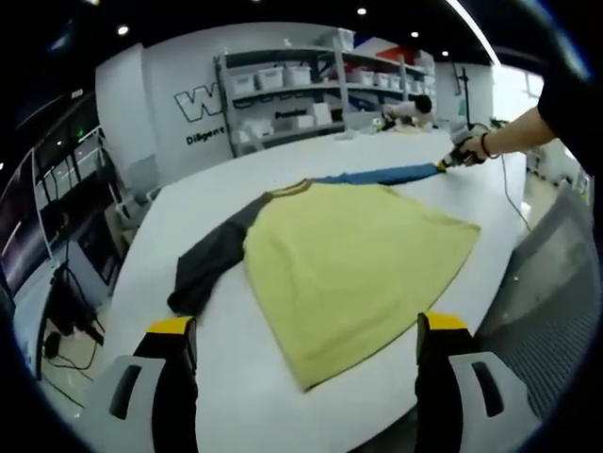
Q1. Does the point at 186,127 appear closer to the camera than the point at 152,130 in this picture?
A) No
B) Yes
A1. A

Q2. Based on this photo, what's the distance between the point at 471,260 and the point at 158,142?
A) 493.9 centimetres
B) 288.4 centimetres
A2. B

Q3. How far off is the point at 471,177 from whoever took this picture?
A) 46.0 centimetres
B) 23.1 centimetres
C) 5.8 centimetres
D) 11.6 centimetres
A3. A

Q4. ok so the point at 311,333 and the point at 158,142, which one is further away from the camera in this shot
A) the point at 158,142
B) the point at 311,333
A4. A

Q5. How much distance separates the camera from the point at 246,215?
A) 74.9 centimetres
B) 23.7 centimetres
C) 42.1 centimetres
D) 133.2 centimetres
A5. C

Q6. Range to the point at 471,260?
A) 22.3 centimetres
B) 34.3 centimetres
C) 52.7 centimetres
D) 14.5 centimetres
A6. A

